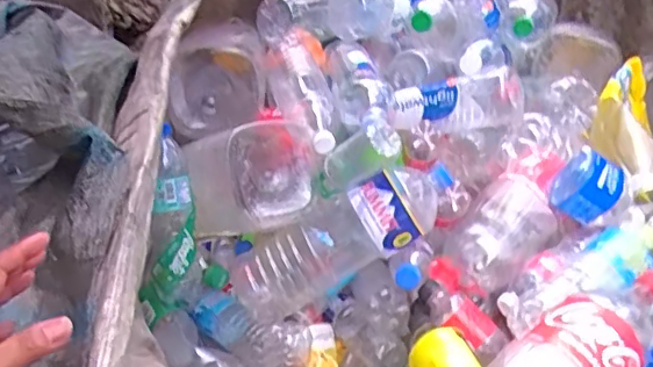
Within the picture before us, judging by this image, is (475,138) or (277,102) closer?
(475,138)

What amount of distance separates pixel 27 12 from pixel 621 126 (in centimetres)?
81.2

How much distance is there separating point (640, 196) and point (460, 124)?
26.7cm

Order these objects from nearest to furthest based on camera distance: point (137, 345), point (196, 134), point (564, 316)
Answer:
point (564, 316), point (137, 345), point (196, 134)

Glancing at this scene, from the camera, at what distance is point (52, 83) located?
2.510 ft

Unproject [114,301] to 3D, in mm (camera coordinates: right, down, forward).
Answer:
(-164, 91, 504)

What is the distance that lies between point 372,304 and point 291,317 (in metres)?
0.11

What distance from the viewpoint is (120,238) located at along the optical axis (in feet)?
1.80

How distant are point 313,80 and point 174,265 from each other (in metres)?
0.33

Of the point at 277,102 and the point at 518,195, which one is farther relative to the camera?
the point at 277,102

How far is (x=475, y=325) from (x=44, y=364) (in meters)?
0.50

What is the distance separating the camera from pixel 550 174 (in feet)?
2.98

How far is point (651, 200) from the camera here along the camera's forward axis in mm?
903

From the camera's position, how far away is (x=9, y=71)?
2.279ft

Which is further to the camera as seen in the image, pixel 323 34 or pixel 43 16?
pixel 323 34

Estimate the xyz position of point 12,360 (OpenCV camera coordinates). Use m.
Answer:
(-0.170, 0.096, 0.351)

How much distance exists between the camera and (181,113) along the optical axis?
1.02 meters

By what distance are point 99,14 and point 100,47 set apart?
2.414 ft

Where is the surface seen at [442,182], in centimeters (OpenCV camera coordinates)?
(14.8, -0.1, 83.4)

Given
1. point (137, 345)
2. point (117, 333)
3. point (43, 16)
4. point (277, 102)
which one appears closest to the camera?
point (117, 333)

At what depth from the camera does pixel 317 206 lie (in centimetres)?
85.7

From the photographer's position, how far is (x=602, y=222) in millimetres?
874

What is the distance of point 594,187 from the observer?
836 mm
